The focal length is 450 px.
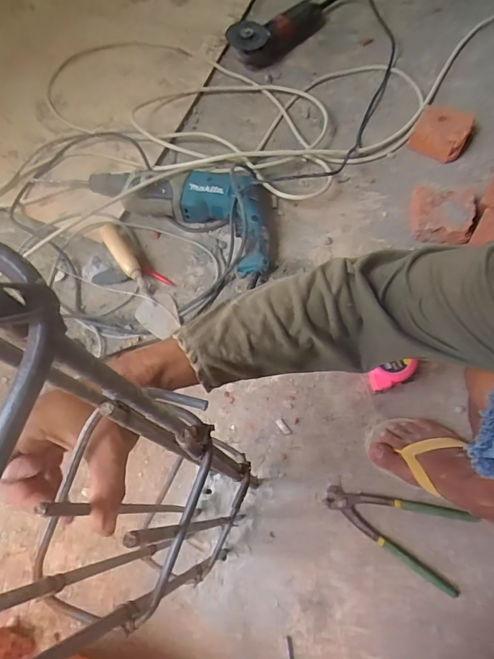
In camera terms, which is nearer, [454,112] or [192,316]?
[192,316]

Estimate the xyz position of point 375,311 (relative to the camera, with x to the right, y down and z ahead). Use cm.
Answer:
(10.9, -1.5, 38.2)

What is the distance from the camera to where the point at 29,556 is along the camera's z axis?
0.681m

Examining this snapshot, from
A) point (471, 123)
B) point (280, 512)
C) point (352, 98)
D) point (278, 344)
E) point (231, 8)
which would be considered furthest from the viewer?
point (231, 8)

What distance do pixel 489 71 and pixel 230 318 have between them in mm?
1023

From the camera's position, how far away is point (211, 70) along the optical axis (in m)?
1.031

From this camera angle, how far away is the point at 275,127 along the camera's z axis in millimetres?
979

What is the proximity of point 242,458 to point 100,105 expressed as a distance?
2.895 feet

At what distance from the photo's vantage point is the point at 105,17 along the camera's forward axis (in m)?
1.142

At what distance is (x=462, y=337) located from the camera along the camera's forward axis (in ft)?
1.089

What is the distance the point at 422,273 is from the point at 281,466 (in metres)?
0.447

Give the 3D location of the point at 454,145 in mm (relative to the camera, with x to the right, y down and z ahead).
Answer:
(421, -373, 908)

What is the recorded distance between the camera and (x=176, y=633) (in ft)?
2.092

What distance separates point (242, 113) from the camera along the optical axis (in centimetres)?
101.6

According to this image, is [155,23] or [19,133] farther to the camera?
[155,23]

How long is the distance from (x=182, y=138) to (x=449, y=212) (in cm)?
55.9

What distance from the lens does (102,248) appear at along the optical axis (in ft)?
2.802

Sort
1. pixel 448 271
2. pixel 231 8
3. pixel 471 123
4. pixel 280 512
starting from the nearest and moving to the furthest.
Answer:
pixel 448 271, pixel 280 512, pixel 471 123, pixel 231 8

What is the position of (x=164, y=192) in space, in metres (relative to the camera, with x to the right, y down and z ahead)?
(-0.154, -0.258, 0.841)

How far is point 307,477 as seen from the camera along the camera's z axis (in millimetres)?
709

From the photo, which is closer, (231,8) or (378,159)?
(378,159)

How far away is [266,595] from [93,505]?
46.5cm

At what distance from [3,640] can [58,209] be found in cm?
73.8
